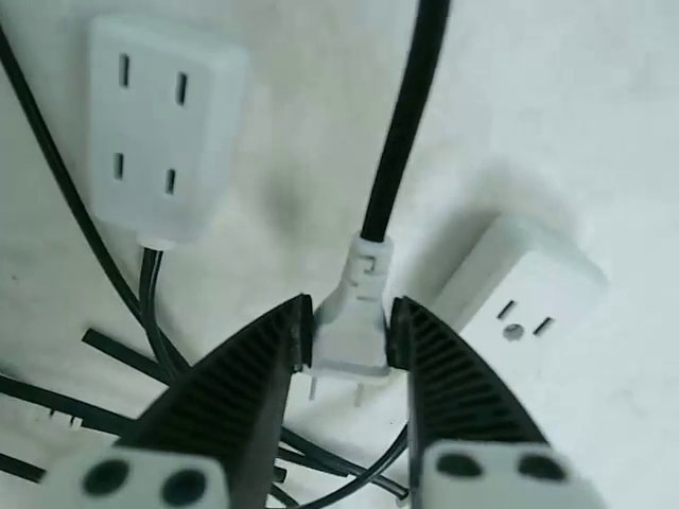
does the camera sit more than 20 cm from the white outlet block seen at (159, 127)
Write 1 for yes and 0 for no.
0
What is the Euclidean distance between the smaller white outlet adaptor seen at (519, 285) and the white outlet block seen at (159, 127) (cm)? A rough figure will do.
10
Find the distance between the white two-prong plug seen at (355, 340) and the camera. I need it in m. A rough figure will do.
0.12
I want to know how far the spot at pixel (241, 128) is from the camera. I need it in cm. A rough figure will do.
13
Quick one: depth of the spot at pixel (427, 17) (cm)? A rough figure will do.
9
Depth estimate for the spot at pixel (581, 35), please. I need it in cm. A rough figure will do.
11
